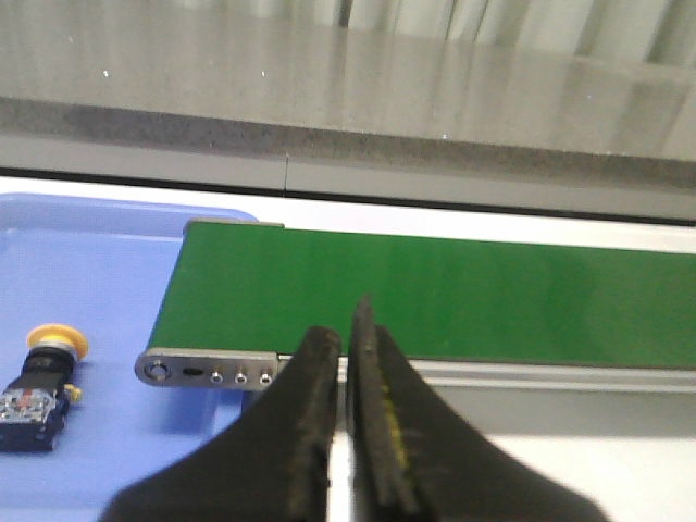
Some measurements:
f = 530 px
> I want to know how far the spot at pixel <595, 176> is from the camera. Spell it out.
Twenty-five inches.
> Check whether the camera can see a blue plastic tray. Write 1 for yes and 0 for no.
1
